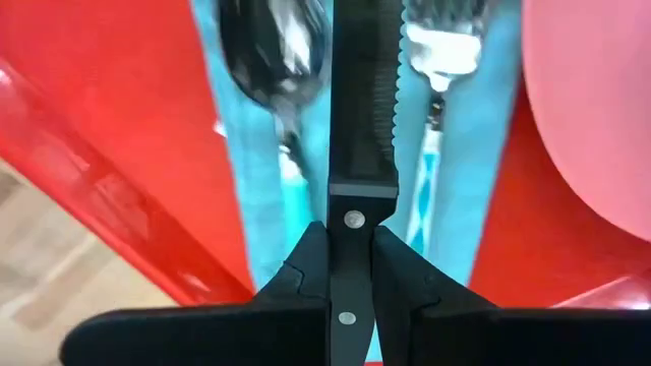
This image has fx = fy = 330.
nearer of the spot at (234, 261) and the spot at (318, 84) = the spot at (318, 84)
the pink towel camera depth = not visible
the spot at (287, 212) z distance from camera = 15.6cm
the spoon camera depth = 12.3cm
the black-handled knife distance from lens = 9.3cm
